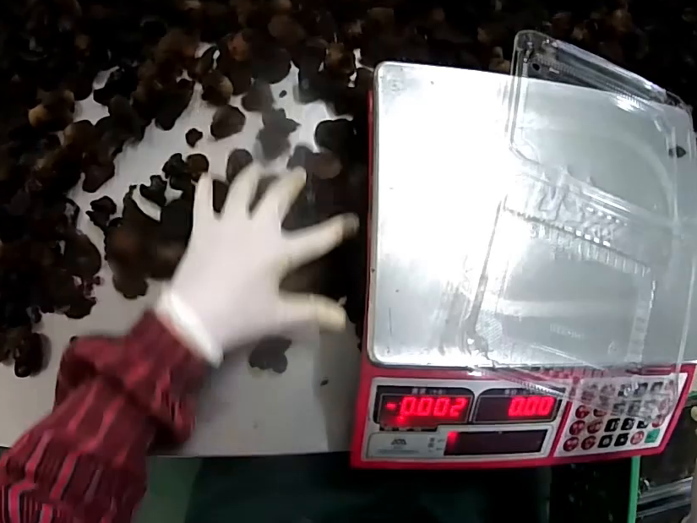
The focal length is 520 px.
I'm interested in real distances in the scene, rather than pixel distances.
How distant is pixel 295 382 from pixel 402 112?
9.23 inches

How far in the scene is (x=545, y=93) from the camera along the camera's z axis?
38.3cm

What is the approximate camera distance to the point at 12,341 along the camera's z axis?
408 mm

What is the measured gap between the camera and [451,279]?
0.34 m

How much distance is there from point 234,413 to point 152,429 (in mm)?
114

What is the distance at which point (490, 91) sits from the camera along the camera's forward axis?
379 mm

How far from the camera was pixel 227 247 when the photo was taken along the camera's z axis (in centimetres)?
36.8

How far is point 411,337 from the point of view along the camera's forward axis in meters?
0.34

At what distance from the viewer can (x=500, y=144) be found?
0.37 metres

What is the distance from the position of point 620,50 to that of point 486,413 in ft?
1.26

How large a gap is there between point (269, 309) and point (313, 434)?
13.1 centimetres

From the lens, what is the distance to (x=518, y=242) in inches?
13.88

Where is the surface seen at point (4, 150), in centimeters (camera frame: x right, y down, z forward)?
(-32.6, -10.6, 40.8)

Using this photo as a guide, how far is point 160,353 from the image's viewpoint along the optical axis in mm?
320

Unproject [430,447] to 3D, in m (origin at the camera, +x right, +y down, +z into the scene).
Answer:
(0.067, 0.145, 0.386)

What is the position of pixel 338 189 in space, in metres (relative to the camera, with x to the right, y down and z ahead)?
(-0.008, -0.061, 0.436)

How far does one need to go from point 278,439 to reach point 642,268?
12.96 inches

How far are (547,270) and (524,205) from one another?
49mm
